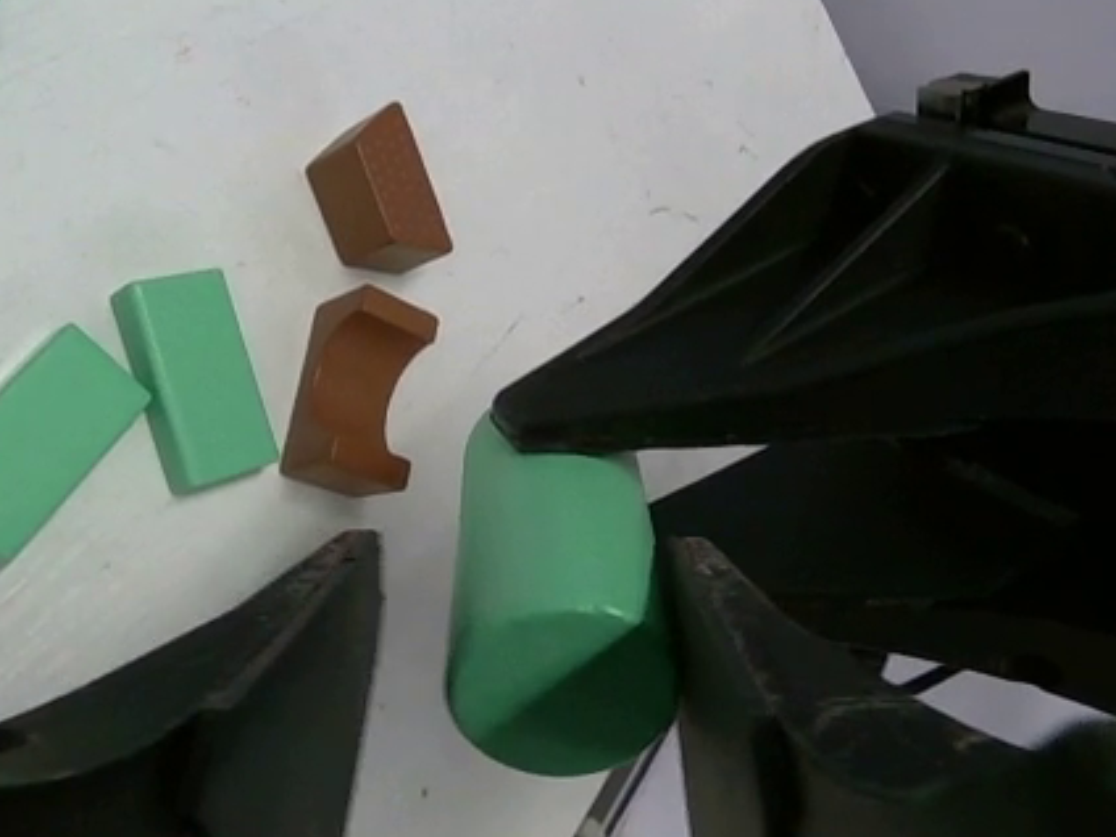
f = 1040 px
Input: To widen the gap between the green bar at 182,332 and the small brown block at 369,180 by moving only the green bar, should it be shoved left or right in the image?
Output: Left.
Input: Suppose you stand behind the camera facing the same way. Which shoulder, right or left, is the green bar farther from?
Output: Right.
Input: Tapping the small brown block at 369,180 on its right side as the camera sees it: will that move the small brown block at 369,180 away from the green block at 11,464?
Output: No.
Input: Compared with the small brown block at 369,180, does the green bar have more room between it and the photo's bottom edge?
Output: No.
